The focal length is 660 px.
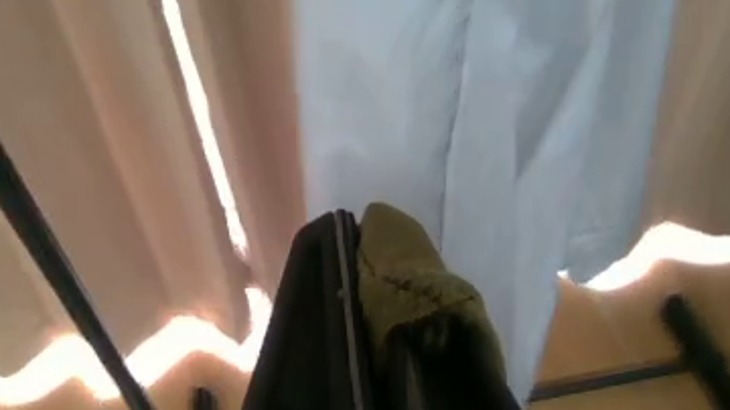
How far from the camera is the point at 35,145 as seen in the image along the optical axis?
0.664 meters

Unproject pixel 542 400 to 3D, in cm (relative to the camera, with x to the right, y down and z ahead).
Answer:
(24.4, 27.1, 90.5)

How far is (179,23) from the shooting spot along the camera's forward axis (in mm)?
598

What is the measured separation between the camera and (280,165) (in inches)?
29.30

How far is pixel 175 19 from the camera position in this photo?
594 millimetres

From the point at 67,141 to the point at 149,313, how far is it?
0.308 metres

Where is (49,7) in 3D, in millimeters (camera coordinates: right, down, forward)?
(-277, -174, 567)

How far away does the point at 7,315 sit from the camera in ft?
2.774

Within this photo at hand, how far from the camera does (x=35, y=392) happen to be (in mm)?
964

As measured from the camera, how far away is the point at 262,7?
0.615 meters

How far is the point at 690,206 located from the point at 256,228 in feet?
1.881

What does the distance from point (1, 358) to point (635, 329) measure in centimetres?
92.7

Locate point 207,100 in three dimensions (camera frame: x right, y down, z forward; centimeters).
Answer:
(-15.8, -10.4, 65.6)

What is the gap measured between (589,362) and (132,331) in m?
0.651

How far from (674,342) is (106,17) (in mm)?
844

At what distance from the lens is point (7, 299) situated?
0.825 metres

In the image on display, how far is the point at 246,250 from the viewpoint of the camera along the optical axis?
81.8 cm

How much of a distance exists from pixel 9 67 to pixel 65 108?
6.4 cm
